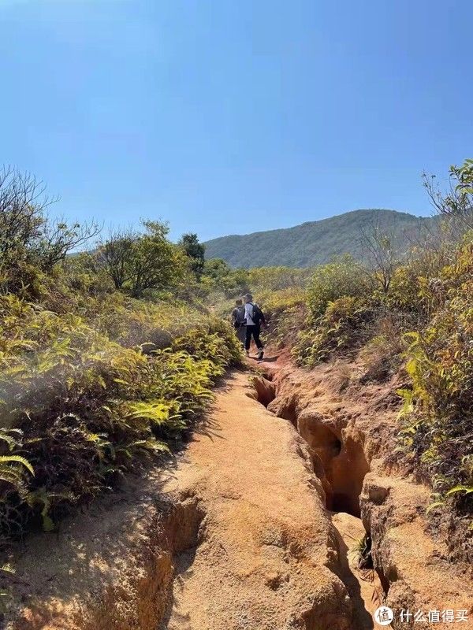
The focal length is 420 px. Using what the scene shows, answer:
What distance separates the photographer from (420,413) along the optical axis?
14.7 feet

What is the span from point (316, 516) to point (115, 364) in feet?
8.71

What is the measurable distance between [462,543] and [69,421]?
3.40 meters

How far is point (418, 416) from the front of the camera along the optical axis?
459 cm

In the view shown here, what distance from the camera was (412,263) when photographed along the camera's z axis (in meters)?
9.12

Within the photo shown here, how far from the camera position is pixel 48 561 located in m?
2.93

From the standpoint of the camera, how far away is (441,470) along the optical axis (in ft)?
12.2

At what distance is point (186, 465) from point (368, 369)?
147 inches

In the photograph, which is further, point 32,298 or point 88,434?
point 32,298

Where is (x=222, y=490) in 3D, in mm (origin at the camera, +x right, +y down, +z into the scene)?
(-134, 1707, 4043)

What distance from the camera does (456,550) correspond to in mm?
3160

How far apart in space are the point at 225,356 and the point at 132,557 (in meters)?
6.13

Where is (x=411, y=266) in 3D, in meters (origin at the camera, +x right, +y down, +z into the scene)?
(3.82, -1.06, 9.08)

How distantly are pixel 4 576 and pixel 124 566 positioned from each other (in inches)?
30.8

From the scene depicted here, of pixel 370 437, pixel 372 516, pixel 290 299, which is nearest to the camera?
pixel 372 516

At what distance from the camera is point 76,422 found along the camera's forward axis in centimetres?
384

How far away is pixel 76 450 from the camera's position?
12.0 ft

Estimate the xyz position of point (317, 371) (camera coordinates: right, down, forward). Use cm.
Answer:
(171, 119, 879)

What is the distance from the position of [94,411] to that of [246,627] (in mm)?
2243

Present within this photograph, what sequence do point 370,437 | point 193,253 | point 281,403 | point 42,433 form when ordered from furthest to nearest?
point 193,253, point 281,403, point 370,437, point 42,433

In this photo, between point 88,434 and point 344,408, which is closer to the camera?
point 88,434

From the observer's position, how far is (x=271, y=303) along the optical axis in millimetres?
16109
